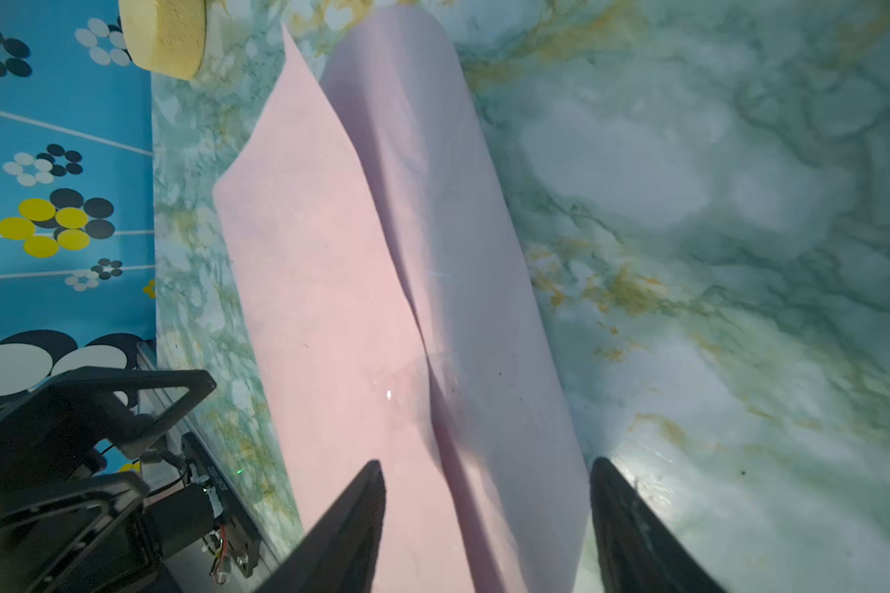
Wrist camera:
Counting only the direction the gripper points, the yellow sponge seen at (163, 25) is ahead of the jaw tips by 11.7 in.
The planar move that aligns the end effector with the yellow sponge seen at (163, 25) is 11.1 in left and 5.9 in up.
